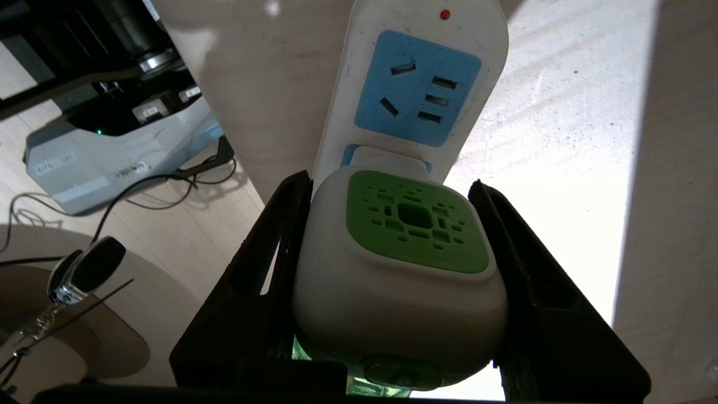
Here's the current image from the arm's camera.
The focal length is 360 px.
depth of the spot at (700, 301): 24.5cm
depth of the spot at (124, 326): 135.1cm
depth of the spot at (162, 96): 76.0cm
